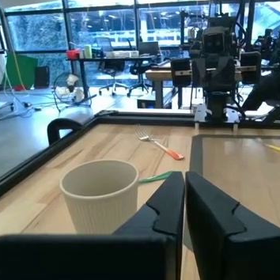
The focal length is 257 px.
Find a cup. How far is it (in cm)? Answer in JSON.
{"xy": [101, 203], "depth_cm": 24.7}
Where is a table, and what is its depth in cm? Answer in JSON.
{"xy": [84, 209], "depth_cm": 24.9}
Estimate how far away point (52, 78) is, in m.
4.571
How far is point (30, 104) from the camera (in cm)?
431.1
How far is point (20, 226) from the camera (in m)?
0.368
